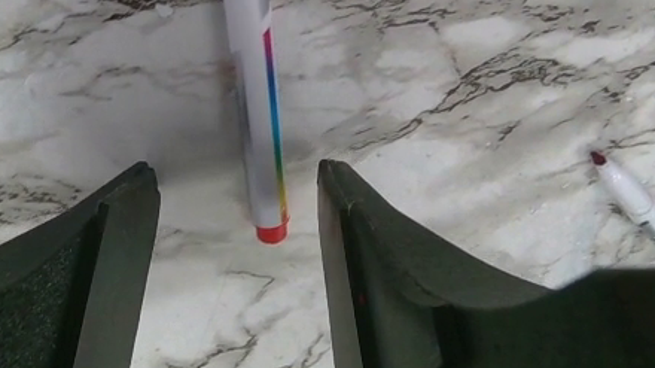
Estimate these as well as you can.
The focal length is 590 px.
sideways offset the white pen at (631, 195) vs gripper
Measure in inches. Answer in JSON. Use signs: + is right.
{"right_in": 5.0}
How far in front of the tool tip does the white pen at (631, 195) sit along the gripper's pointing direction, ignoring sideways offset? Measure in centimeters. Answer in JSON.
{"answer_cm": 1.4}
